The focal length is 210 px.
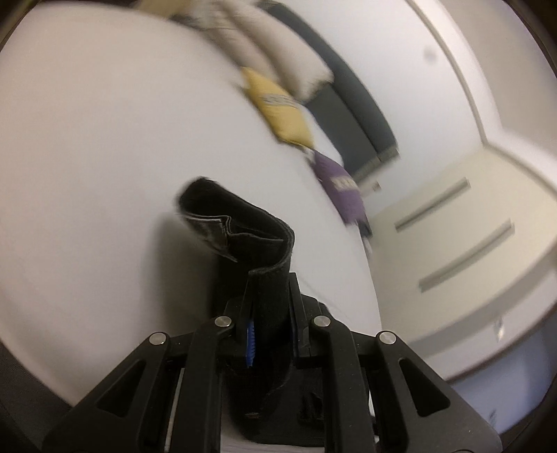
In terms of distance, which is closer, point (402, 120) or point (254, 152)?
point (254, 152)

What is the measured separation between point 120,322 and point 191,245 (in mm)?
143

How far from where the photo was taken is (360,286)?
84.5 cm

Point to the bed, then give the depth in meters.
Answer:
(104, 157), 0.200 meters

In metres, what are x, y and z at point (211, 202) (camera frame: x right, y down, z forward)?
(-0.051, -0.020, 0.164)

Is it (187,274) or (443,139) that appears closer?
(187,274)

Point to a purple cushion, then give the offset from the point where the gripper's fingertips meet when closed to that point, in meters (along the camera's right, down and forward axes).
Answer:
(341,188), offset (0.364, -0.253, 0.995)

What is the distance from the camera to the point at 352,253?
38.93 inches

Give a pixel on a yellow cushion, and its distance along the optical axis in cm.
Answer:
(279, 112), 88.3 cm

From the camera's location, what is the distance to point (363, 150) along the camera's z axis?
204.1cm

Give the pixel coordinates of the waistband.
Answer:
(244,223)

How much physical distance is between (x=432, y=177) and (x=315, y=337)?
118.87 inches

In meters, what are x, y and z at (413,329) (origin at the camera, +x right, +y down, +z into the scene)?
(1.161, 0.845, 1.377)

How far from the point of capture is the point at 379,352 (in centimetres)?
6.3

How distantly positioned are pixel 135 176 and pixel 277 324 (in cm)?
26.2

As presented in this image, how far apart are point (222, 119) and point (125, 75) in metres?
0.309

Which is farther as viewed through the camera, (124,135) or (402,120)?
(402,120)

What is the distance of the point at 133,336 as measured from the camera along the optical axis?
151 mm

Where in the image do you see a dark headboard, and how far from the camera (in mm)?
[359, 115], 1839 mm

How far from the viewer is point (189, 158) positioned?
1.142 ft

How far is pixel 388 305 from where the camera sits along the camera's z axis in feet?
5.503

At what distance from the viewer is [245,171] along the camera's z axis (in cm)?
49.5
